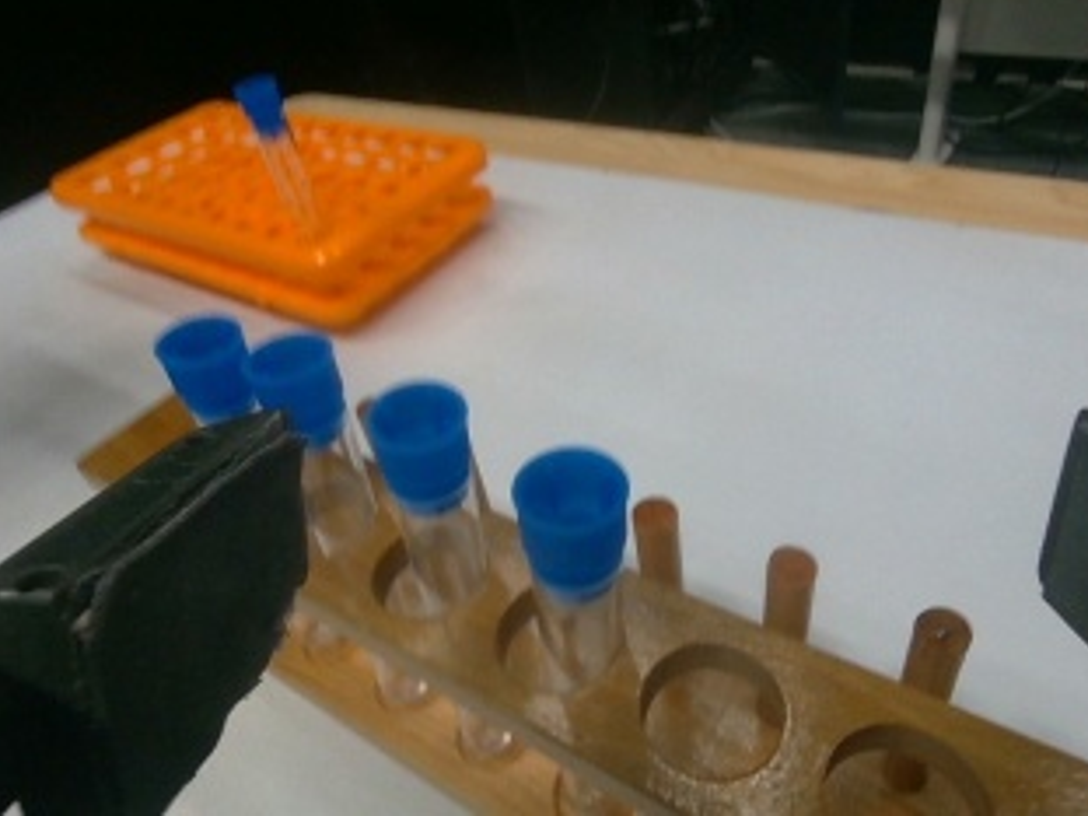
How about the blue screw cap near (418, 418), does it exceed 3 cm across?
no
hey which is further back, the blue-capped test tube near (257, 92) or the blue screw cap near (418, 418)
the blue-capped test tube
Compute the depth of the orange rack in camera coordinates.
40.3 cm
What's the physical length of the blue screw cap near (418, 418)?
2.2 cm
